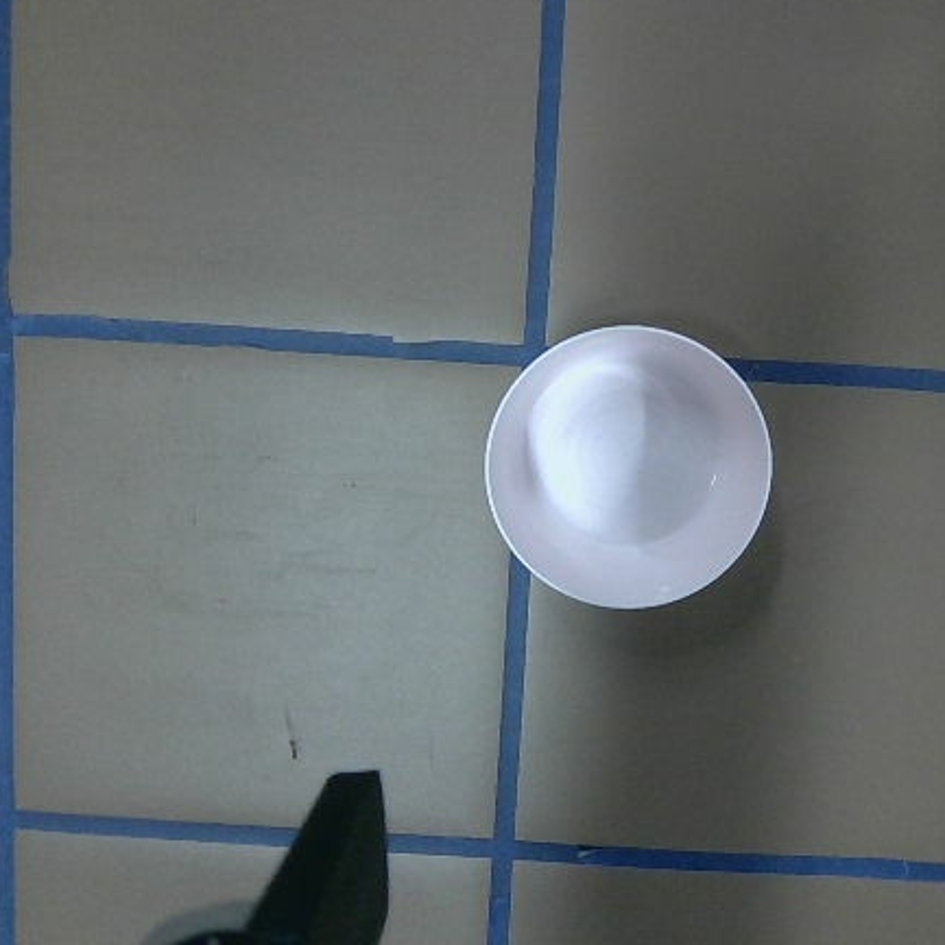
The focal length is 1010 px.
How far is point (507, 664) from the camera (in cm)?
47.8
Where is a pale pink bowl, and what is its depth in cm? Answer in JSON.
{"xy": [629, 465], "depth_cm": 46.3}
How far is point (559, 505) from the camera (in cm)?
46.3
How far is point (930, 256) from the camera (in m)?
0.456
